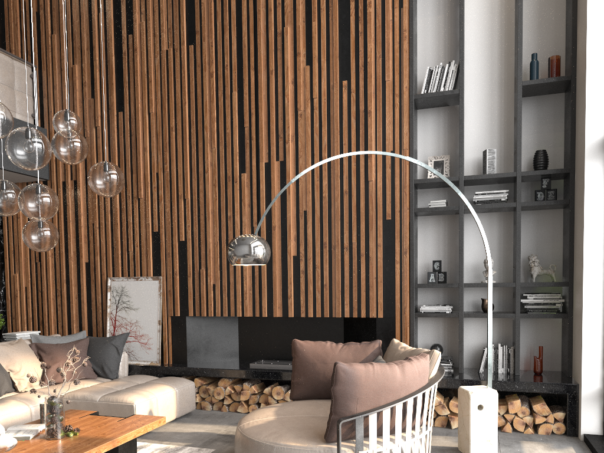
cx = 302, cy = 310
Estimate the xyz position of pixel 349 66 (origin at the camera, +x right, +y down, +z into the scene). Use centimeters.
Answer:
(47, -239, 506)

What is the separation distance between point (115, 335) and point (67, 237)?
1.53 m

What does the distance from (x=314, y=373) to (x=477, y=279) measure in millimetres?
2171

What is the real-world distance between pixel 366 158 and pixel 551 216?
1.87 m

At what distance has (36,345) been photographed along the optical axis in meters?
5.32

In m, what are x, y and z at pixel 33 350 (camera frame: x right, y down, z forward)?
(-2.75, 0.41, 5.29)

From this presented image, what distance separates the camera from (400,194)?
4973 millimetres

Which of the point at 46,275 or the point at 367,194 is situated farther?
the point at 46,275

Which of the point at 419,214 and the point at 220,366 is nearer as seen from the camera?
the point at 419,214

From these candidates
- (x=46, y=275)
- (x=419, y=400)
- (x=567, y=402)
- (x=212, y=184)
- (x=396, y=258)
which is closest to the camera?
(x=419, y=400)

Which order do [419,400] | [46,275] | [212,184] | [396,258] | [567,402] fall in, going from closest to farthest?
[419,400] → [567,402] → [396,258] → [212,184] → [46,275]

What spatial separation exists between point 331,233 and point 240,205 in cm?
105

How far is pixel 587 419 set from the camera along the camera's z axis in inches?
170

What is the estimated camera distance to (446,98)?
5.03m

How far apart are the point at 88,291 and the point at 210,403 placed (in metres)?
2.08

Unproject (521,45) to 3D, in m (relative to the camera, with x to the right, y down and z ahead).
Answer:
(2.00, -2.42, 4.70)

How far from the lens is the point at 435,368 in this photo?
3.46 meters

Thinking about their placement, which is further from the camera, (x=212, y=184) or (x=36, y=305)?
(x=36, y=305)

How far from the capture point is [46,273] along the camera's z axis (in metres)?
6.35

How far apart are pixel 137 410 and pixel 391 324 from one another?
2.50 meters

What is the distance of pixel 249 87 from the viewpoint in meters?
5.39

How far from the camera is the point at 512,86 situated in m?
5.05

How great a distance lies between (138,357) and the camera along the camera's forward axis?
5.87 m
